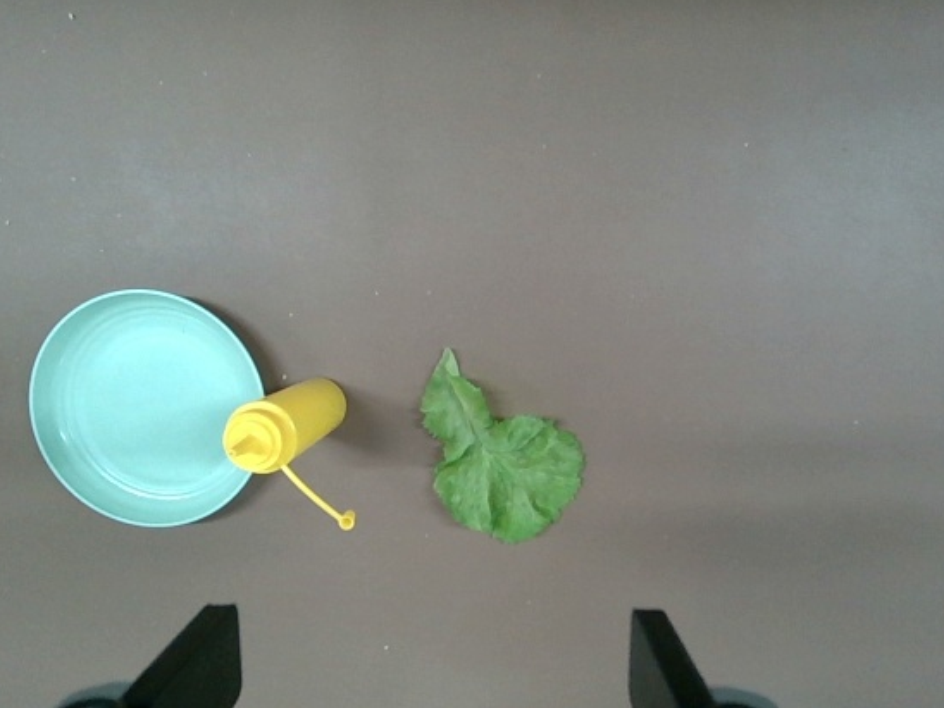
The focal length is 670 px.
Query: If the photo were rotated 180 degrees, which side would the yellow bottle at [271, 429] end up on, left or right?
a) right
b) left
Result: a
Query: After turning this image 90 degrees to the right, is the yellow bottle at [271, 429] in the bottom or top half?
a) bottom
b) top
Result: b
